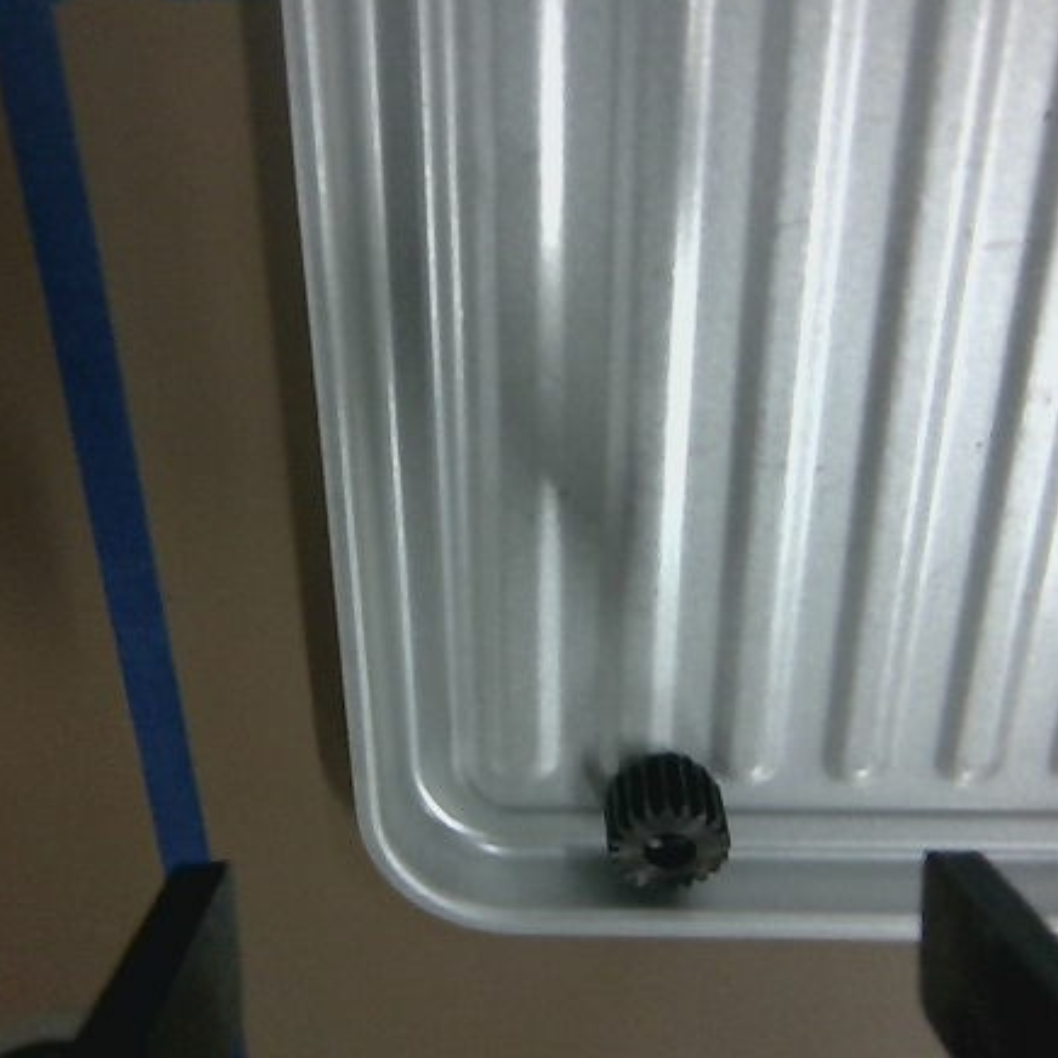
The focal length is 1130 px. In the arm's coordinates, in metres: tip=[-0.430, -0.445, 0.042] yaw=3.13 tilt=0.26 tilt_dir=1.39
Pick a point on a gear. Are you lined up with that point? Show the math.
Gear: pixel (668, 838)
Going straight down, the gripper lands at: (563, 701)
Offset right in the image ≈ 0.018 m
Offset up in the image ≈ -0.024 m
Image right, in the arm's axes = (cos(yaw), sin(yaw)) = (cos(3.13), sin(3.13)) = (-1.000, 0.012)
Image up, in the arm's axes = (-sin(yaw), cos(yaw)) = (-0.012, -1.000)
Move = offset right × image right + offset up × image up = 0.018 × (-1.000, 0.012) + (-0.024) × (-0.012, -1.000) = (-0.018, 0.024) m
New position = tip + move = (-0.430, -0.445) + (-0.018, 0.024) = (-0.448, -0.421) m
Distance to move = √((-0.018)² + 0.024²) = 0.030 m
Lined up (within 0.02 m)? 0.030 ≥ 0.02, so no
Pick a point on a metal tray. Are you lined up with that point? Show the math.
Metal tray: pixel (782, 251)
Going straight down, the gripper lands at: (563, 701)
Offset right in the image ≈ 0.032 m
Offset up in the image ≈ 0.080 m
Image right, in the arm's axes = (cos(yaw), sin(yaw)) = (cos(3.13), sin(3.13)) = (-1.000, 0.012)
Image up, in the arm's axes = (-sin(yaw), cos(yaw)) = (-0.012, -1.000)
Move = offset right × image right + offset up × image up = 0.032 × (-1.000, 0.012) + 0.080 × (-0.012, -1.000) = (-0.033, -0.080) m
New position = tip + move = (-0.430, -0.445) + (-0.033, -0.080) = (-0.463, -0.525) m
Distance to move = √((-0.033)² + (-0.080)²) = 0.087 m
Lined up (within 0.02 m)? 0.087 ≥ 0.02, so no
